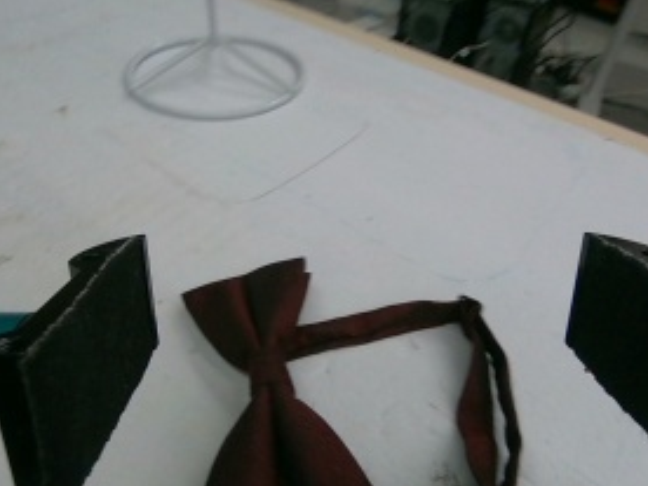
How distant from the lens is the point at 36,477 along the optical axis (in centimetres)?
6.3

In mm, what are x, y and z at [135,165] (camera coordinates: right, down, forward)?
(-114, -47, 303)

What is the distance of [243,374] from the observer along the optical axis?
20.8 centimetres

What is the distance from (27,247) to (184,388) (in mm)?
118

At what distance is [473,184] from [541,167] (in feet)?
0.180

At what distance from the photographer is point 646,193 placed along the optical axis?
1.058ft

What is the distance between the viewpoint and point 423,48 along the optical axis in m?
1.560

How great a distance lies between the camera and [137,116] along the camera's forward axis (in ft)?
1.124

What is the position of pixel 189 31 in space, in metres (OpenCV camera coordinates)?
(-0.120, -0.189, 0.449)

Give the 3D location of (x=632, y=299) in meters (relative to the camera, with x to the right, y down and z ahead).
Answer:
(0.050, 0.009, 0.084)

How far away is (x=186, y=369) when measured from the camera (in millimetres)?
208

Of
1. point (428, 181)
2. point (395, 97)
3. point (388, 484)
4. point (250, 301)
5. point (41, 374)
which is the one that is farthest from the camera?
point (395, 97)

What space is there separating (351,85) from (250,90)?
80mm

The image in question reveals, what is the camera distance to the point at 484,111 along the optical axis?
38.5 centimetres

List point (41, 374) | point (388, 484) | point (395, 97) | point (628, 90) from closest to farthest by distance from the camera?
point (41, 374) → point (388, 484) → point (395, 97) → point (628, 90)

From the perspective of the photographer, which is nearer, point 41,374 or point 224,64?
point 41,374

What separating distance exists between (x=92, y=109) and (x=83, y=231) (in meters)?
0.126

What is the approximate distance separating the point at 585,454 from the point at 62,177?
0.959ft

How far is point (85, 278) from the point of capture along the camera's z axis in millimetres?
77

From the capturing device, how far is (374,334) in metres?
0.227

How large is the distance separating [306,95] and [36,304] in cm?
24.0

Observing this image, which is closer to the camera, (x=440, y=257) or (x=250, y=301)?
(x=250, y=301)

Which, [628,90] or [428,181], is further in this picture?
[628,90]
